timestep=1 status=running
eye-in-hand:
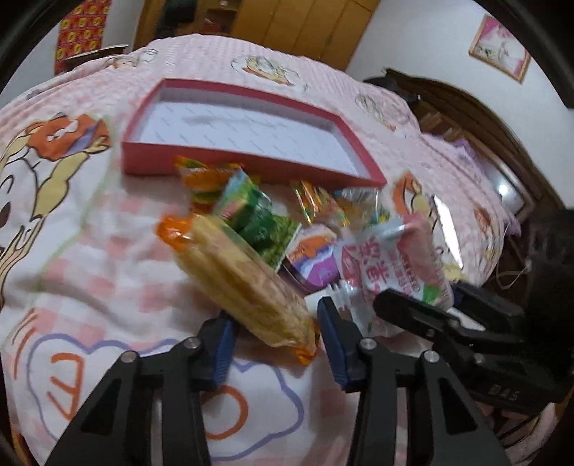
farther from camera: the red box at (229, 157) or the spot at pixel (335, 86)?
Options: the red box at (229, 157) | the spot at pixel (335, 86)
the spot at pixel (335, 86)
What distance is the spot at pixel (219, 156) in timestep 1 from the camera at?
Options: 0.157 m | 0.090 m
0.157 m
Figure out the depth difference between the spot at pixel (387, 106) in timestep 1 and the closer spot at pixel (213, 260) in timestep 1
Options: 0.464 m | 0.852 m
0.852 m
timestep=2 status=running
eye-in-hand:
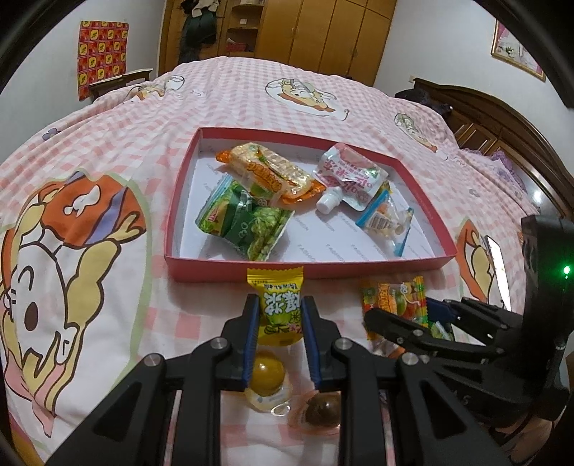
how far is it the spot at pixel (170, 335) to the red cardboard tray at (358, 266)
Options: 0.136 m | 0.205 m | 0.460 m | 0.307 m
0.136 m
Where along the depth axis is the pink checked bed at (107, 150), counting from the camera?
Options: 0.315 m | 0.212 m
0.212 m
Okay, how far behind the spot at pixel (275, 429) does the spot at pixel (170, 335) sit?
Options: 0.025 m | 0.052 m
0.025 m
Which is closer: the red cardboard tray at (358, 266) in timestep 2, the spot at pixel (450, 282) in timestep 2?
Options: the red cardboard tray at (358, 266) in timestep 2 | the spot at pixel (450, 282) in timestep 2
the red cardboard tray at (358, 266) in timestep 2
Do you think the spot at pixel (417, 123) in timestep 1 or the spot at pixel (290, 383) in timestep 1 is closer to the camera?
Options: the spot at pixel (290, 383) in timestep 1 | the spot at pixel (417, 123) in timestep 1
the spot at pixel (290, 383) in timestep 1
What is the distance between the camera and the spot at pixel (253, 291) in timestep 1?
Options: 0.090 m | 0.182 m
0.090 m
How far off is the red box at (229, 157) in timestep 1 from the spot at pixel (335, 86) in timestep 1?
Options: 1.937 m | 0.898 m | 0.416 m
0.898 m
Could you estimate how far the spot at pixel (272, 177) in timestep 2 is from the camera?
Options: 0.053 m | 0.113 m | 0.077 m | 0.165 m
0.165 m
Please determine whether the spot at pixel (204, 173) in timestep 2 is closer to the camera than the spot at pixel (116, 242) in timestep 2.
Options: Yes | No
No
